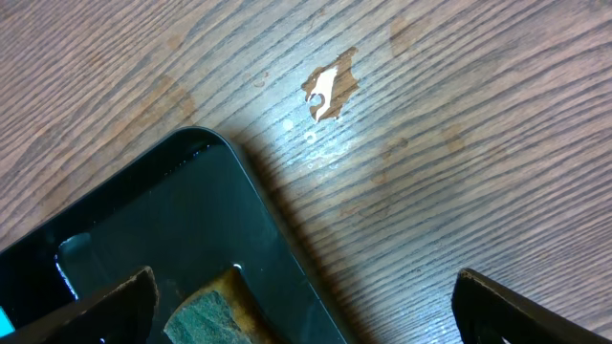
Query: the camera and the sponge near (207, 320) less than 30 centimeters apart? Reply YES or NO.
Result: YES
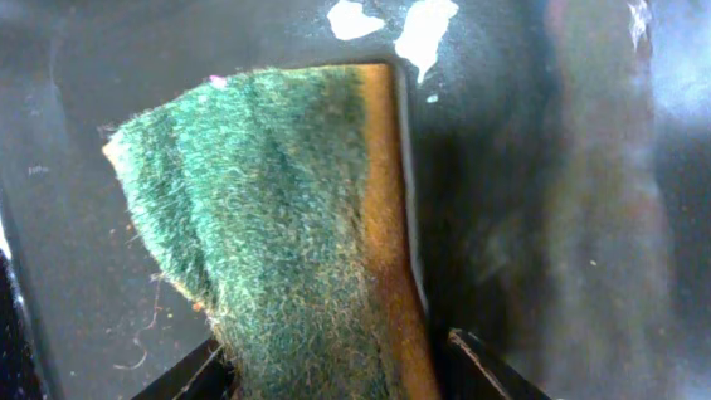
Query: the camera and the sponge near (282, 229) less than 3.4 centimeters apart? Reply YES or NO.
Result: NO
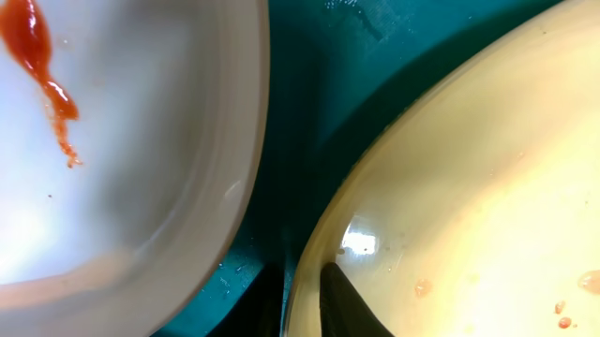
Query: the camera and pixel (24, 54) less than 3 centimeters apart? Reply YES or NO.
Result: NO
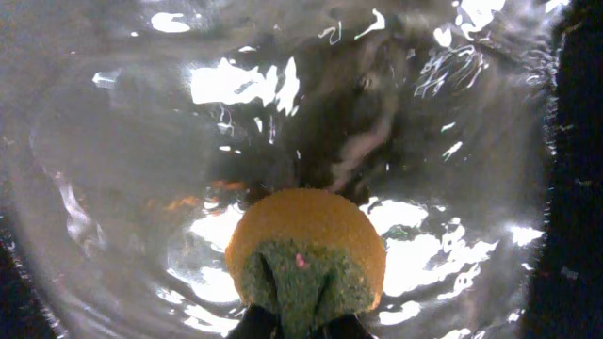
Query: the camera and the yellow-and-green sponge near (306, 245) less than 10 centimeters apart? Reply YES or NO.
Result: YES
